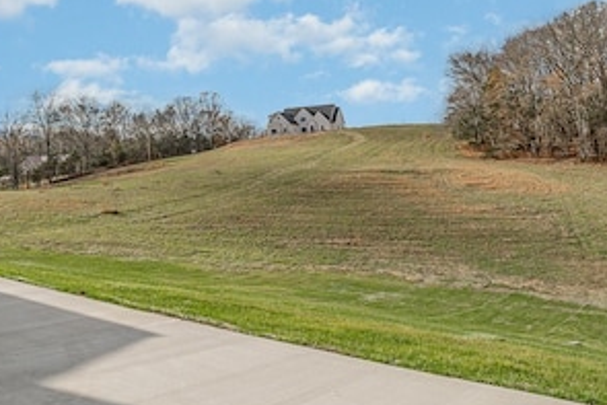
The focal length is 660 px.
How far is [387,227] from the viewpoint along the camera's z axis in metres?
25.2

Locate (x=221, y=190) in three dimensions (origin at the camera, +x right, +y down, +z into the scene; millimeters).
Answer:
(-4586, -742, 36006)

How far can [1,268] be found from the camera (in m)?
10.7

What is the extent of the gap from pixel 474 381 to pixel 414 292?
11.4 meters

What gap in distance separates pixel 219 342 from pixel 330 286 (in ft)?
35.1

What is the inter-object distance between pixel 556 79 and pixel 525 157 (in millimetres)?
5915

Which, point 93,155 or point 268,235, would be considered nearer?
point 268,235

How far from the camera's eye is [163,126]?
64821mm

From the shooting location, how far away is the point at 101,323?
6.70 meters

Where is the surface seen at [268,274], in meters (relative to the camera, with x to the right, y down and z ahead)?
(-0.98, 1.90, 18.04)

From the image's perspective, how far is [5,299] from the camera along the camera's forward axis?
787cm

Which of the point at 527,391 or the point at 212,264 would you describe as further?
the point at 212,264

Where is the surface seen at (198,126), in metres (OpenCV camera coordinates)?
(-11.27, -8.19, 68.85)

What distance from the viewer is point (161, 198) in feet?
110

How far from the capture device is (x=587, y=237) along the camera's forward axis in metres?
23.7

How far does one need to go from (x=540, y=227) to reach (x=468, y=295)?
9.98 m

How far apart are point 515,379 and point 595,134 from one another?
43188 millimetres

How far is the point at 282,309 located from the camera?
31.3 feet

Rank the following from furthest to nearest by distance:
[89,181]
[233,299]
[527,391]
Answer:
[89,181], [233,299], [527,391]

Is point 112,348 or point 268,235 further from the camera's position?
point 268,235

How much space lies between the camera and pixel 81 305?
7662 millimetres

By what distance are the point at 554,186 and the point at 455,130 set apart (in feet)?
54.8

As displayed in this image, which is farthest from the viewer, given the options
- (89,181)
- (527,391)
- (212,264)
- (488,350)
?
(89,181)
